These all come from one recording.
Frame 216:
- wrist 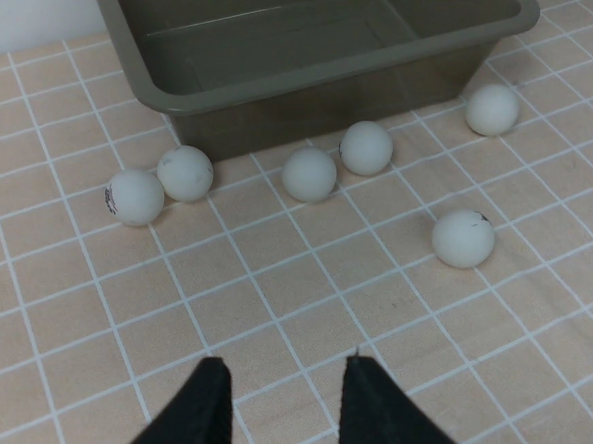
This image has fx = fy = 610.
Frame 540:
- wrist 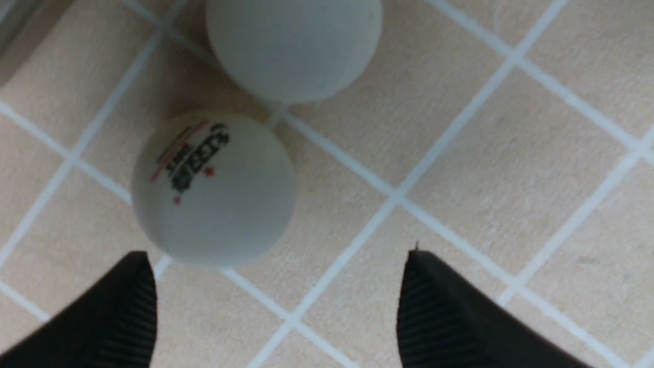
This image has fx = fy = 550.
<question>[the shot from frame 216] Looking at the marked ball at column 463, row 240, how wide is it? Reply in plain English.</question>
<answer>Somewhere near 3.9 cm.</answer>
